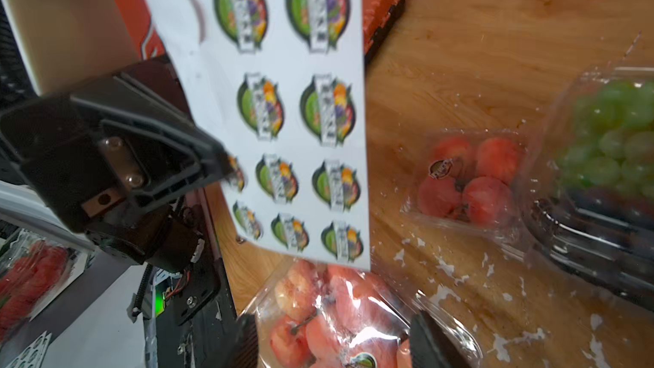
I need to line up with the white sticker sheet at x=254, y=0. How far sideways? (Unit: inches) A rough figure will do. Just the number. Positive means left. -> +1
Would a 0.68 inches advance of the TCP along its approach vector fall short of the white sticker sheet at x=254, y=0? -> Yes
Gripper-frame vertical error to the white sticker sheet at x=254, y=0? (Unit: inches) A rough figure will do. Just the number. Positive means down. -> -4
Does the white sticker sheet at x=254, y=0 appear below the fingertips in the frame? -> No
